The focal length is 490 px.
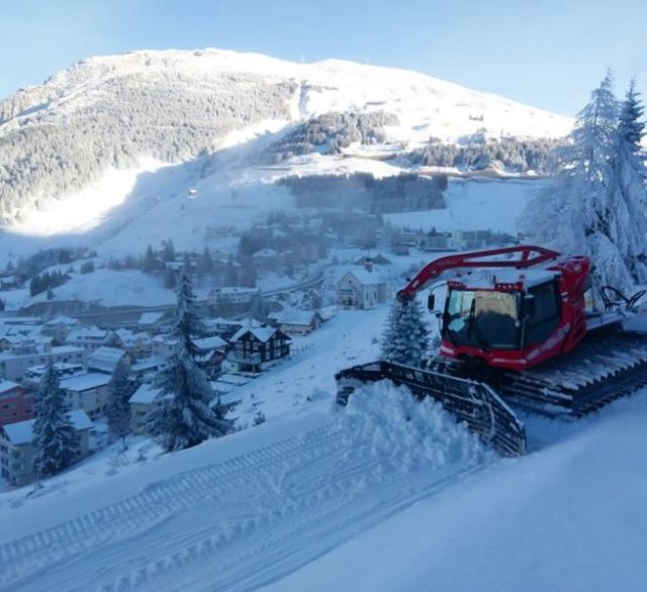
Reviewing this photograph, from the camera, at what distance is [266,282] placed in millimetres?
75875

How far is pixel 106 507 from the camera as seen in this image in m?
5.30

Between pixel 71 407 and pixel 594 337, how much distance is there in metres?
36.1

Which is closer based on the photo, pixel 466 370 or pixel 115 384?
pixel 466 370

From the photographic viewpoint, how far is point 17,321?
6144cm

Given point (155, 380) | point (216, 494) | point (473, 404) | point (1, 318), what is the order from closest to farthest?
point (216, 494)
point (473, 404)
point (155, 380)
point (1, 318)

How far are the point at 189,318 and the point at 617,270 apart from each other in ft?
43.9

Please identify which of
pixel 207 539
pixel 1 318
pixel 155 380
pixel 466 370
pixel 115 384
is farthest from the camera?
pixel 1 318

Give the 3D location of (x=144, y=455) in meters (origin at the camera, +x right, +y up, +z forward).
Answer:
(-6.06, -5.37, 16.69)

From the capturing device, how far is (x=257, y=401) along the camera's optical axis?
88.6 feet

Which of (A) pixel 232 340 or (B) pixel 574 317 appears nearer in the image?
(B) pixel 574 317

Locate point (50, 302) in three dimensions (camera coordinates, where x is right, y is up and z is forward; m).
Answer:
(-37.06, -0.89, 67.00)

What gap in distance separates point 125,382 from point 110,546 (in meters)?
34.1

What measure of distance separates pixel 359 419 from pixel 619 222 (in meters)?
13.0

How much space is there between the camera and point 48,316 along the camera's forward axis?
2490 inches

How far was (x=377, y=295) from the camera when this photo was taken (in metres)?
61.7

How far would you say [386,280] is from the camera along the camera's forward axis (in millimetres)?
64062

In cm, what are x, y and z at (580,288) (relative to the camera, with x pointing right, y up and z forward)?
(485, 14, 932)

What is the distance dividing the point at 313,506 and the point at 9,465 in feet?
95.4

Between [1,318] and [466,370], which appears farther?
[1,318]

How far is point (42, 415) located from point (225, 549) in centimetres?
2284

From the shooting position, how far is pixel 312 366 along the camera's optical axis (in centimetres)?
3416

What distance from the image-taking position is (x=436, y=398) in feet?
24.5
